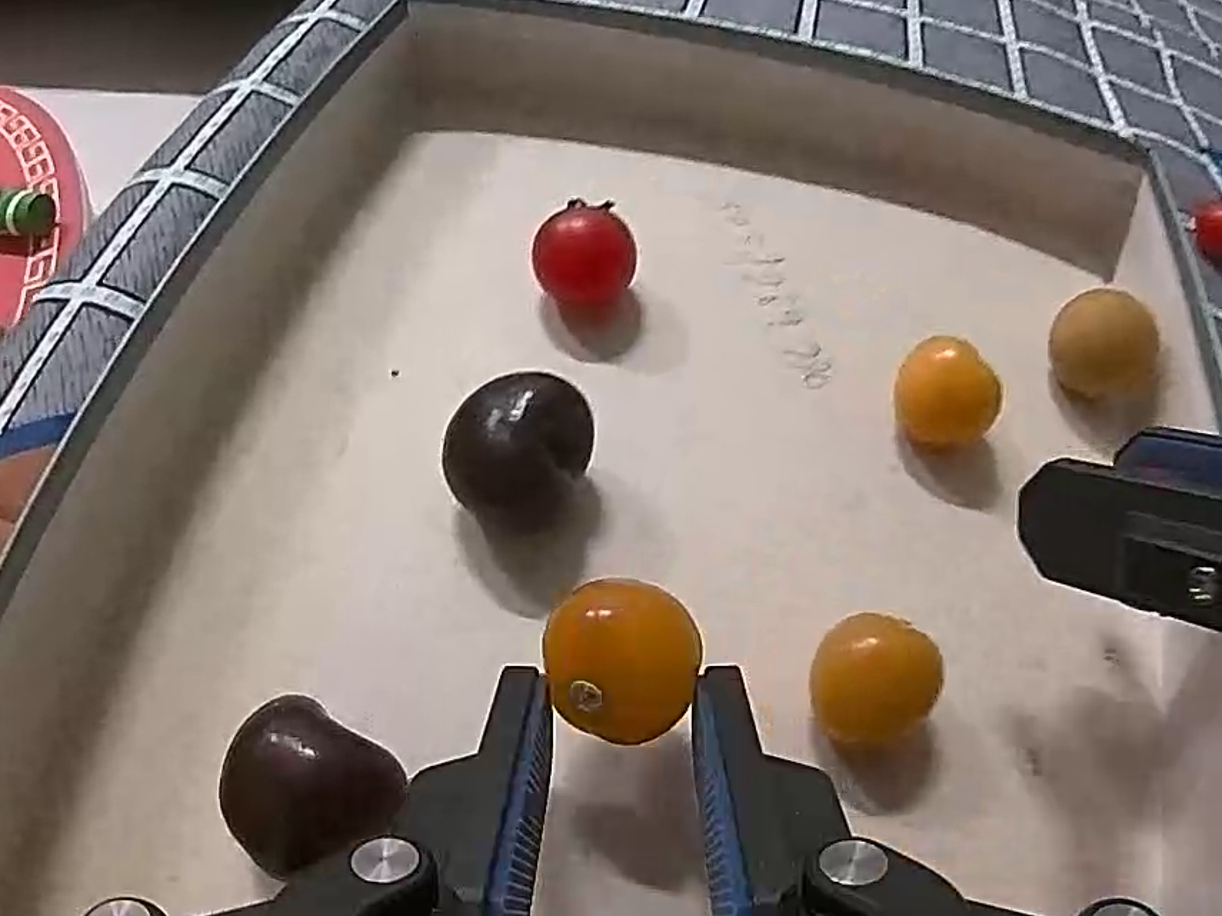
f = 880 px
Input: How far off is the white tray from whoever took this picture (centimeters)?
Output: I'd estimate 22 centimetres.
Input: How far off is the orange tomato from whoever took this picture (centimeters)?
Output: I'd estimate 11 centimetres.
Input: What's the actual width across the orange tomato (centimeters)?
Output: I'd put it at 2 centimetres.
